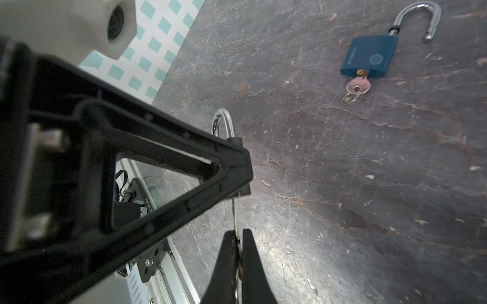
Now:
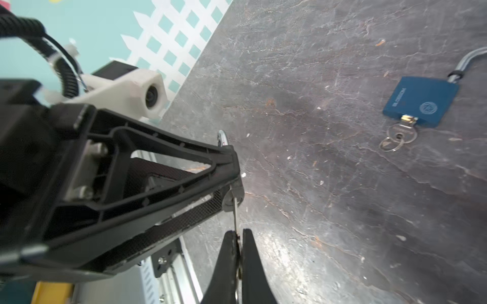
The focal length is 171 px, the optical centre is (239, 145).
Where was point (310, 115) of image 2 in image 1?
[281, 90]
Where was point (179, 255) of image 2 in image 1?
[167, 254]
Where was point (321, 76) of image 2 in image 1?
[287, 54]
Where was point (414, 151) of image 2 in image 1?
[370, 99]
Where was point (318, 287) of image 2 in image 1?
[303, 243]
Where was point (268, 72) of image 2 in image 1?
[239, 60]
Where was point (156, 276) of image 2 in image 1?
[143, 281]
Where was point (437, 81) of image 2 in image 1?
[380, 36]
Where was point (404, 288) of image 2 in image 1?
[377, 221]
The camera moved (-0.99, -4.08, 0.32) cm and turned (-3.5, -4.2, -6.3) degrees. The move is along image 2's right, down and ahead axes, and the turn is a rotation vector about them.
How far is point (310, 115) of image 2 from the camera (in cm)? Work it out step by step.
Same point in image 1: (281, 90)
Lens distortion: small
Corrected for the turn = (281, 90) rotated by (3.5, 4.2, 6.3) degrees = (302, 83)
Disparity in y = 83 - 115 = -32 px
Pixels from centre = 83 - 145 = -62 px
Depth = (focal length · move down - pixels from centre · move ahead) / disparity = (171 · (-4.08) - (-62) · 0.32) / (-32) = (-697.68 - (-19.84)) / (-32) = -677.84 / (-32) = 21.2 cm
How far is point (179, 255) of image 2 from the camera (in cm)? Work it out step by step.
Same point in image 1: (167, 254)
Lens distortion: small, but non-square pixels can throw off triangulation
Depth by eye ≈ 28.4 cm
